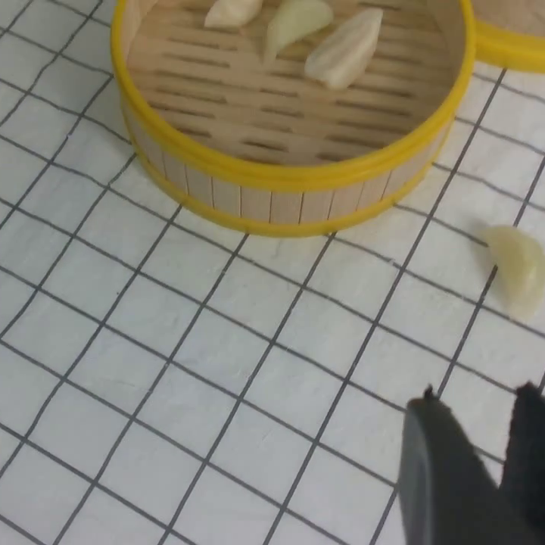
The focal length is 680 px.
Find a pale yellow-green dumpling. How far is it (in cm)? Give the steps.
Pixel: (519, 258)
Opposite edges: (508, 225), (535, 311)
Size in pixels = sqrt((535 - 508)**2 + (311 - 225)**2) = 90 px
True size ~ 5.4 cm
Depth = focal length * true size / size in pixels = 680 * 5.4 / 90 = 40.8 cm
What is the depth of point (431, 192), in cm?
44.7
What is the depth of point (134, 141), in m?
0.451
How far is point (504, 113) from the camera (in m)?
0.469
